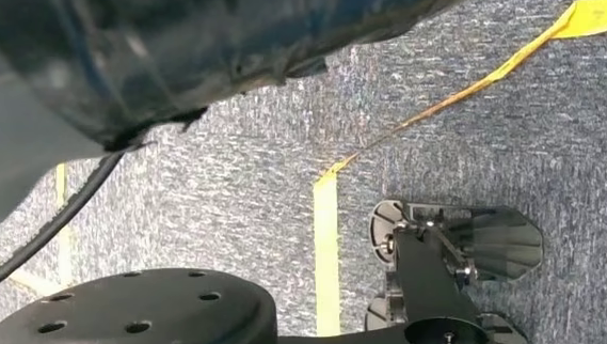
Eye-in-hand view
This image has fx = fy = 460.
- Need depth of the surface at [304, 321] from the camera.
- about 18.2 inches
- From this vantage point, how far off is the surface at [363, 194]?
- about 16.0 inches
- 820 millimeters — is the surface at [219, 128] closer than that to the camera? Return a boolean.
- true
